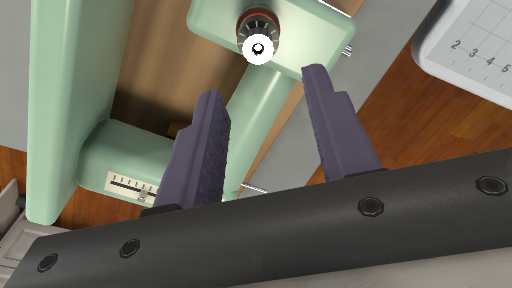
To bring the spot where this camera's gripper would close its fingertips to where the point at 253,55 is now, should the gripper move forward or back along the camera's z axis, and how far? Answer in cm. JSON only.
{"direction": "forward", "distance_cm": 4.1}

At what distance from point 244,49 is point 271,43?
0.02 meters

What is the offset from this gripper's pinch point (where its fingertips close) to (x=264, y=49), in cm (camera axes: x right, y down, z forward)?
(0.1, -3.4, 3.9)

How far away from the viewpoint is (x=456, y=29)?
1.122 ft

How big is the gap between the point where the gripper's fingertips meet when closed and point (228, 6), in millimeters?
109

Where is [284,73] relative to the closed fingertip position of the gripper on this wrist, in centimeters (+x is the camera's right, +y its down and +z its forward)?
(2.0, -3.6, 11.0)

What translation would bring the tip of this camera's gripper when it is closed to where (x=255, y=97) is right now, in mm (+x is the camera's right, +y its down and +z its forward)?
(-4, -18, 127)

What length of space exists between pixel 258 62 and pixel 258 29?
20 millimetres

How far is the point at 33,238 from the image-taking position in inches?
59.96

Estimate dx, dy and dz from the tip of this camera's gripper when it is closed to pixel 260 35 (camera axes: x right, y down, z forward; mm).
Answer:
(-1, -41, 33)

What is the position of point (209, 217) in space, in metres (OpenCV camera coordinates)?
(-0.010, 0.016, 0.068)

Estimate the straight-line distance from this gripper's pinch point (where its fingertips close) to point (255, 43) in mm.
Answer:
52

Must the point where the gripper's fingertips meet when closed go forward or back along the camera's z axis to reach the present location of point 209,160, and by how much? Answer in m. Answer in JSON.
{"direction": "back", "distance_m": 0.038}

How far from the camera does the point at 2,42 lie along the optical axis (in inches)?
13.93

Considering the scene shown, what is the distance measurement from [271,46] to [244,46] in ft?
0.05

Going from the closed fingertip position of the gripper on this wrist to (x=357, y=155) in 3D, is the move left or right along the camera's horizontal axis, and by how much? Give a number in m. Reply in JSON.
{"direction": "right", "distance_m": 0.025}

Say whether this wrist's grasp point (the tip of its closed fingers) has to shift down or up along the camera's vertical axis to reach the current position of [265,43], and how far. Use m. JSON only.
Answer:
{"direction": "up", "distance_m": 0.037}

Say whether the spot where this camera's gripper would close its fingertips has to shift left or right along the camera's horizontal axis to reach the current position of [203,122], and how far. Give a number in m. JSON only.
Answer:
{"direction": "left", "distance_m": 0.025}

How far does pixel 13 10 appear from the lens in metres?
0.33

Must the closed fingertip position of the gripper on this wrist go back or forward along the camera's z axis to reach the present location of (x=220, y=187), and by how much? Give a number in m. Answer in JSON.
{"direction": "back", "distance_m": 0.033}
